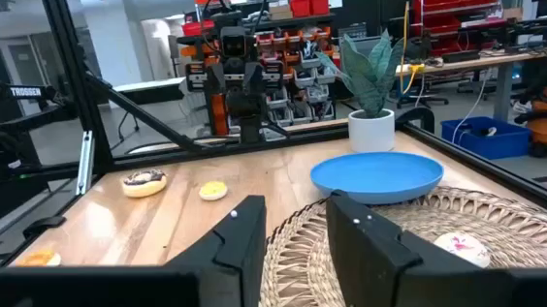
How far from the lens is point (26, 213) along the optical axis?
2819 millimetres

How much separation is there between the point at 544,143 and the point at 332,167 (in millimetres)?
2742

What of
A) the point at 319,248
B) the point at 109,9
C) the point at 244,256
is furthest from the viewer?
the point at 109,9

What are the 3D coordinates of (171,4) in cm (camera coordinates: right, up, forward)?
(-152.6, 222.8, 460.0)

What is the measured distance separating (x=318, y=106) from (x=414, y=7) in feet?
8.350

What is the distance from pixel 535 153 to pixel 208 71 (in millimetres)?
2887

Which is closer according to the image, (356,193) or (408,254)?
(408,254)

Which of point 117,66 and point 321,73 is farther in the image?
point 117,66

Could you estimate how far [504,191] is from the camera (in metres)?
0.455

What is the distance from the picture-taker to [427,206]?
436mm

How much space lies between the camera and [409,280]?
0.187ft

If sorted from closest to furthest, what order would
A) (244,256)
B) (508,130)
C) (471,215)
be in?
(244,256) < (471,215) < (508,130)

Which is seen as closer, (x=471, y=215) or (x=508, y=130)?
(x=471, y=215)

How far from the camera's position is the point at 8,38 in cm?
395.5

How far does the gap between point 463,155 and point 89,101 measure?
769mm

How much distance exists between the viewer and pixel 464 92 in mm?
4184

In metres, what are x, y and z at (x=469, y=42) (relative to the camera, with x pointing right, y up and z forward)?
(2.189, 1.244, 3.515)

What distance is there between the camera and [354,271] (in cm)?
8.1

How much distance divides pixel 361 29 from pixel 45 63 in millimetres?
4345

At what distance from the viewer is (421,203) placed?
442mm

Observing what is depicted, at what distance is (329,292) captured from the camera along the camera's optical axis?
309mm

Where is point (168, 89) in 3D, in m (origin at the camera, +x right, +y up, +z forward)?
(-1.399, 0.851, 4.128)

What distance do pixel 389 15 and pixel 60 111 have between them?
173.18 inches
